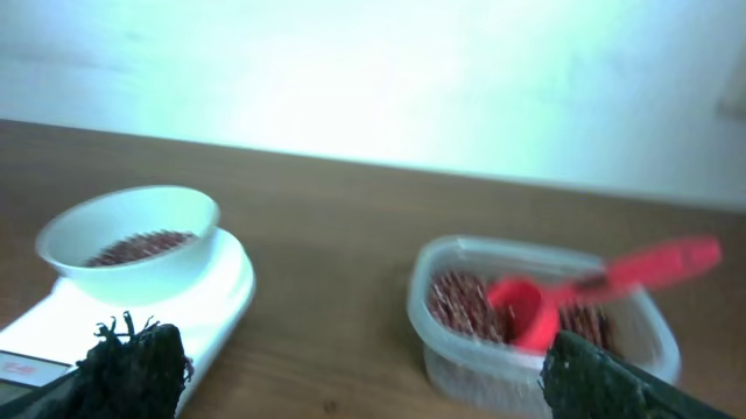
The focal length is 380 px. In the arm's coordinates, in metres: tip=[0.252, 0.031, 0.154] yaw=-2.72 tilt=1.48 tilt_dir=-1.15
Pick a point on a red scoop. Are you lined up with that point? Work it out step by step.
Red scoop: at (680, 260)
Spot straight below the gripper: below the image
Gap right in the image: about 0.152 m
Gap up in the image: about 0.083 m
Image right, in the arm's axes = (cos(yaw), sin(yaw)) = (cos(-2.72), sin(-2.72)) = (-0.912, -0.409)
Image up, in the arm's axes = (-sin(yaw), cos(yaw)) = (0.409, -0.912)
Move = gap right * image right + gap up * image up = 0.152 * (-0.912, -0.409) + 0.083 * (0.409, -0.912) = (-0.105, -0.138) m
Target = tip + move = (0.252, 0.031) + (-0.105, -0.138) = (0.147, -0.107) m
Distance to move = sqrt((-0.105)^2 + (-0.138)^2) = 0.173 m
Lined up (within 0.02 m)? 0.173 >= 0.02, so no
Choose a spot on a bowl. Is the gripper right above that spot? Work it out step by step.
Bowl: at (143, 210)
Spot straight below the gripper: below the image
Gap right in the image: about -0.208 m
Gap up in the image: about 0.231 m
Image right, in the arm's axes = (cos(yaw), sin(yaw)) = (cos(-2.72), sin(-2.72)) = (-0.912, -0.409)
Image up, in the arm's axes = (-sin(yaw), cos(yaw)) = (0.409, -0.912)
Move = gap right * image right + gap up * image up = -0.208 * (-0.912, -0.409) + 0.231 * (0.409, -0.912) = (0.284, -0.126) m
Target = tip + move = (0.252, 0.031) + (0.284, -0.126) = (0.536, -0.095) m
Distance to move = sqrt(0.284^2 + (-0.126)^2) = 0.311 m
Lined up (within 0.02 m)? 0.311 >= 0.02, so no
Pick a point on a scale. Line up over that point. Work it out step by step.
Scale: at (48, 339)
Spot straight below the gripper: below the image
Gap right in the image: about -0.229 m
Gap up in the image: about 0.119 m
Image right, in the arm's axes = (cos(yaw), sin(yaw)) = (cos(-2.72), sin(-2.72)) = (-0.912, -0.409)
Image up, in the arm's axes = (-sin(yaw), cos(yaw)) = (0.409, -0.912)
Move = gap right * image right + gap up * image up = -0.229 * (-0.912, -0.409) + 0.119 * (0.409, -0.912) = (0.258, -0.015) m
Target = tip + move = (0.252, 0.031) + (0.258, -0.015) = (0.510, 0.016) m
Distance to move = sqrt(0.258^2 + (-0.015)^2) = 0.258 m
Lined up before moving (within 0.02 m)? 0.258 >= 0.02, so no
